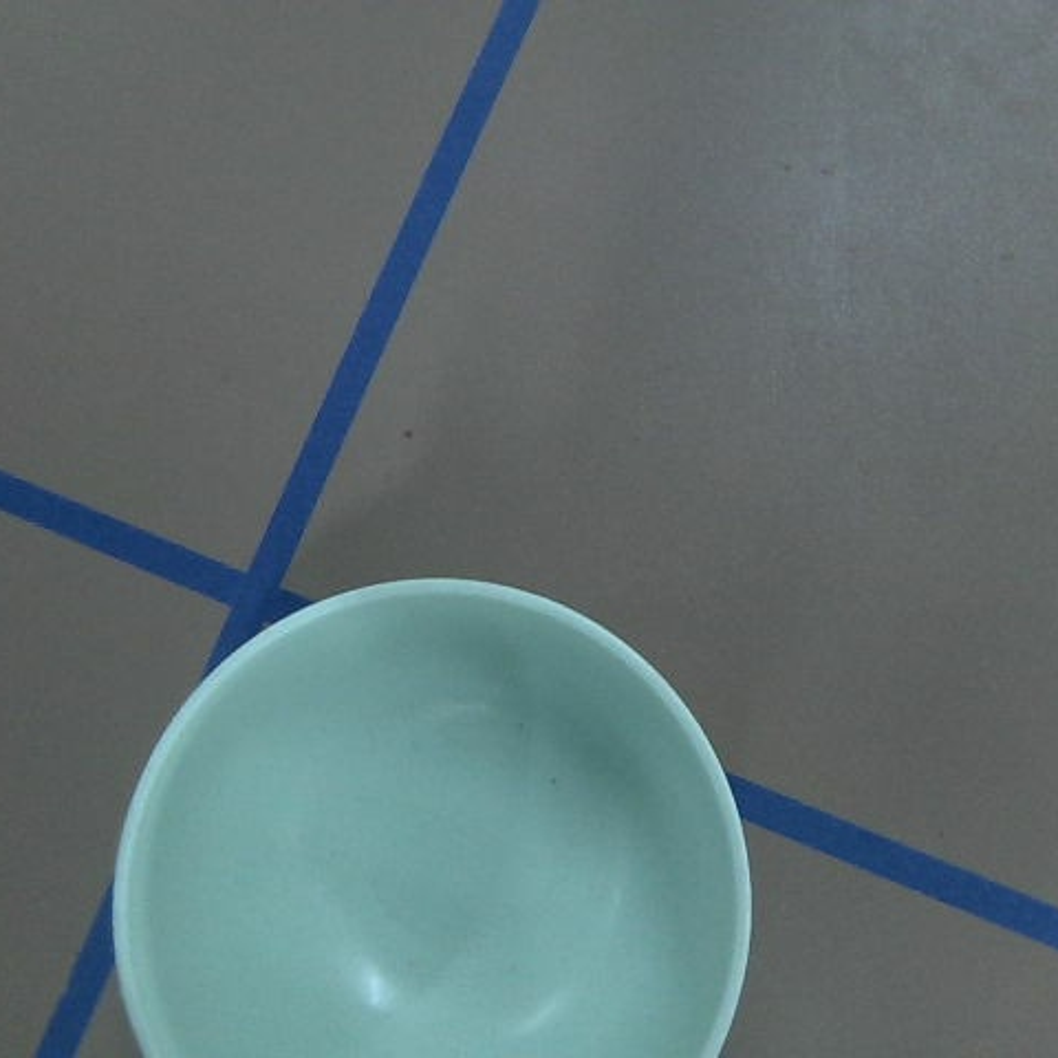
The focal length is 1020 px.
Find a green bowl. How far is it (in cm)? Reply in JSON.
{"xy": [435, 827], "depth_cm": 24.5}
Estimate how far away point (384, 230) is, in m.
0.267
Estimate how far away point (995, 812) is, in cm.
25.5
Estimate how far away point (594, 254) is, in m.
0.266
